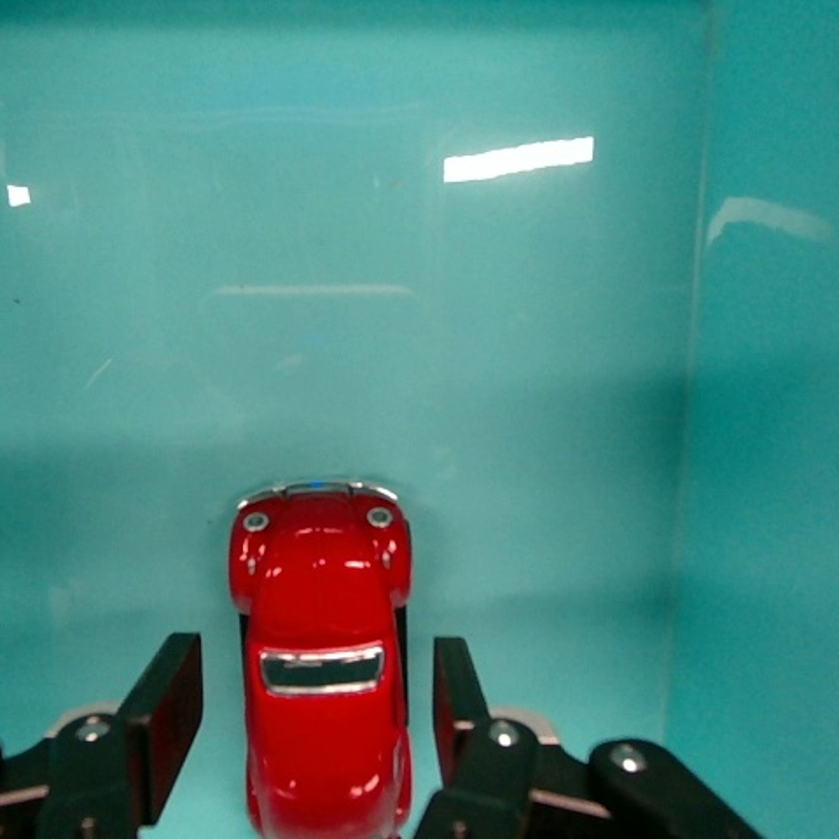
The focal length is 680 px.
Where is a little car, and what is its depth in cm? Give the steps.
Pixel: (320, 551)
Edges: (244, 661), (406, 660)
Size in the image = sqrt((406 - 244)^2 + (661 - 660)^2) = 162 px
True size: about 3.8 cm
Depth = focal length * true size / size in the image = 680 * 3.8 / 162 = 16.0 cm
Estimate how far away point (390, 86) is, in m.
0.168
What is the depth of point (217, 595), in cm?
19.0
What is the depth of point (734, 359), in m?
0.169
